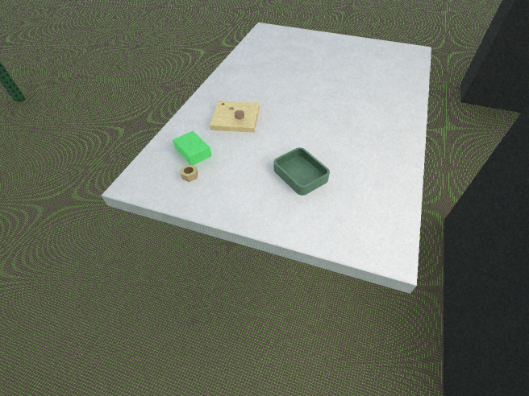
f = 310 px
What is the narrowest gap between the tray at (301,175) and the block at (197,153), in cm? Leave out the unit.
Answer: 11.8
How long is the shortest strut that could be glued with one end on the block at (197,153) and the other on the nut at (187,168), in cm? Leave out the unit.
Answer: 0.9
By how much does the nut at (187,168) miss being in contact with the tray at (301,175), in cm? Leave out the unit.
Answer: 13.3
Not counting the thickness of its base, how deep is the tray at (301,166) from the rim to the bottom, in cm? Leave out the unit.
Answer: 1.6
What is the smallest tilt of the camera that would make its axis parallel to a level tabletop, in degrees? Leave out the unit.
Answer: 49
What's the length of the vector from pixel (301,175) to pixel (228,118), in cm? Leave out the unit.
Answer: 20.6
